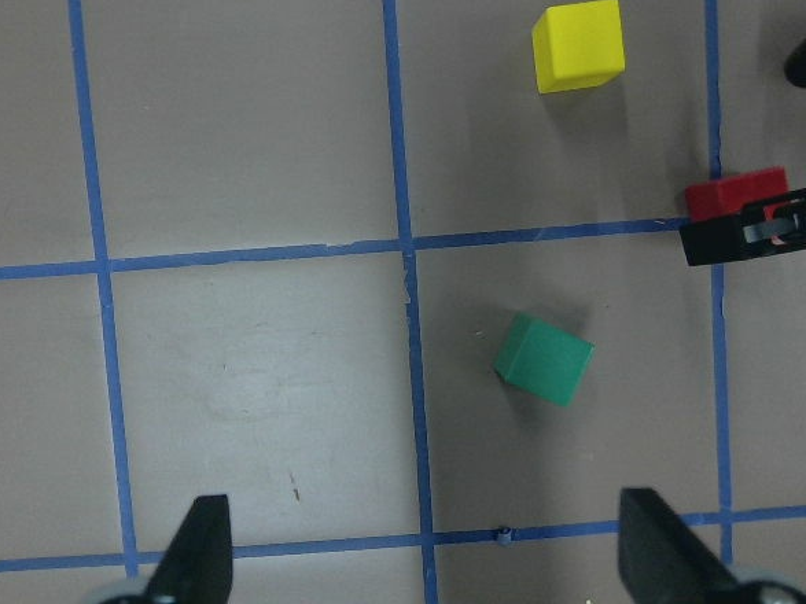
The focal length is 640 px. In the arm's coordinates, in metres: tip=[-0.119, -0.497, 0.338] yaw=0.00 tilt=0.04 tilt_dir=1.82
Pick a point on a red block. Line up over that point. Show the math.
Red block: at (725, 195)
Where the gripper would land: (391, 322)
Gap right in the picture: about 0.234 m
Gap up in the picture: about 0.094 m
Picture right, in the arm's axes = (cos(yaw), sin(yaw)) = (cos(0.00), sin(0.00)) = (1.000, 0.000)
Picture up, in the arm's axes = (-sin(yaw), cos(yaw)) = (0.000, 1.000)
Move = gap right * picture right + gap up * picture up = 0.234 * (1.000, 0.000) + 0.094 * (0.000, 1.000) = (0.234, 0.094) m
New position = tip + move = (-0.119, -0.497) + (0.234, 0.094) = (0.115, -0.403) m
Length of the move = sqrt(0.234^2 + 0.094^2) = 0.252 m
Lined up already (within 0.02 m)? 0.252 >= 0.02, so no
